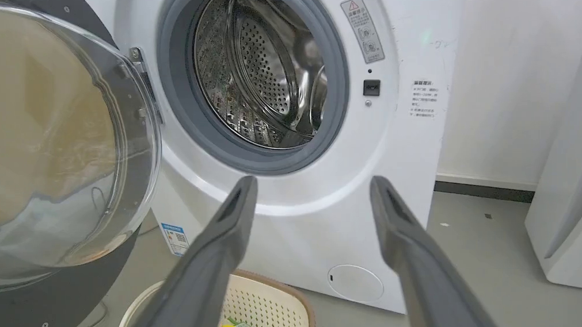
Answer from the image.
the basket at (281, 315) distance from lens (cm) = 52.7
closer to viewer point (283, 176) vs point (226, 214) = point (226, 214)
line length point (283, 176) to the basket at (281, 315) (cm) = 26.4
